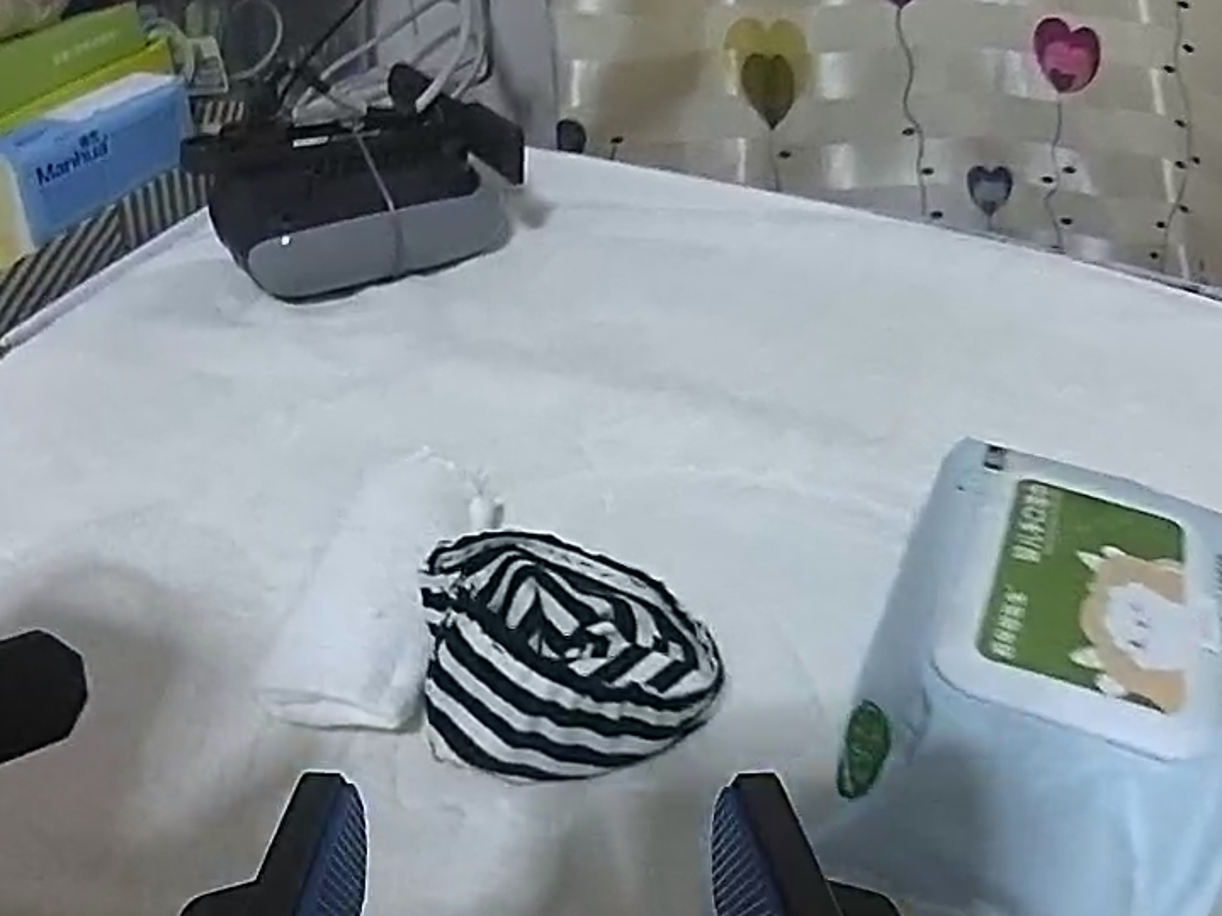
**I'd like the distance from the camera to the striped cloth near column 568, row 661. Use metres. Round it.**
0.26 metres.

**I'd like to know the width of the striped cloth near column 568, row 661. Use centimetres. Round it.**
8 centimetres.

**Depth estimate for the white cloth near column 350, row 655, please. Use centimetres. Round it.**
28 centimetres.

